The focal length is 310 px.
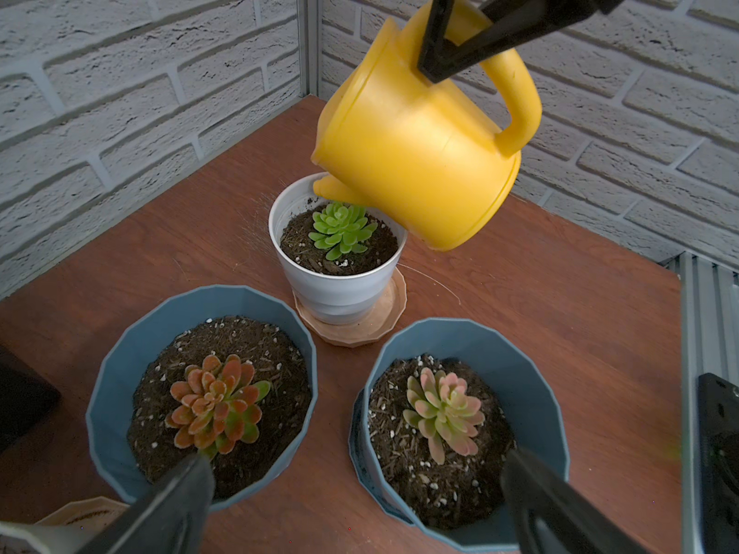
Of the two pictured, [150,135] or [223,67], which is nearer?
[150,135]

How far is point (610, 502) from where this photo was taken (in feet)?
1.021

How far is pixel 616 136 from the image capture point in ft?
1.573

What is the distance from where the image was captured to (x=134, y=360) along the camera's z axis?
223 mm

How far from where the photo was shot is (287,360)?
249 mm

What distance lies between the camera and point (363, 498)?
0.911 feet

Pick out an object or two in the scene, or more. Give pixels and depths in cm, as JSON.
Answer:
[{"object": "white pot", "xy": [336, 283], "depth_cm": 27.0}, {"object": "green succulent", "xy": [340, 229], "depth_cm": 30.9}, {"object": "yellow watering can", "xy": [414, 158], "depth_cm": 19.8}]

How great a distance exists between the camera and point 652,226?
533 millimetres

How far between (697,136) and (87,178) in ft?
2.611

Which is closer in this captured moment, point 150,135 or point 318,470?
point 318,470

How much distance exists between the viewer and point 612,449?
13.45 inches

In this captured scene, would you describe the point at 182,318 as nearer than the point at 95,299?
Yes

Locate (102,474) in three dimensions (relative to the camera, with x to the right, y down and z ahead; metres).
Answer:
(-0.149, 0.103, 0.166)

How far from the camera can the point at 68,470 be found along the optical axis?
262 mm

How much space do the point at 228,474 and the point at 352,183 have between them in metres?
0.199

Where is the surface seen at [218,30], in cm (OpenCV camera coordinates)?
(-22.2, -33.8, 45.9)

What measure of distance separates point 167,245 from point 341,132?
32.1 centimetres

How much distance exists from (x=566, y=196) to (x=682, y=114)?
16.4cm
